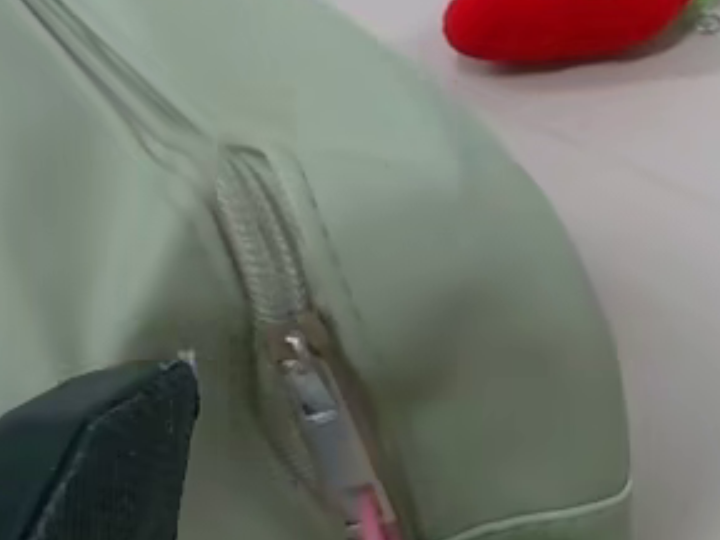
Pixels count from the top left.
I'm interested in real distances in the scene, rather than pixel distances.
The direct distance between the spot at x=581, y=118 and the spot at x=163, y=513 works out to 30.3 cm.
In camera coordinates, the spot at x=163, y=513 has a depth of 9.3 cm.
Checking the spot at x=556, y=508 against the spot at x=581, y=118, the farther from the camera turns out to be the spot at x=581, y=118.
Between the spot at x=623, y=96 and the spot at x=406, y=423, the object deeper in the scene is the spot at x=623, y=96.
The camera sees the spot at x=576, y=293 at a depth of 16.0 cm.
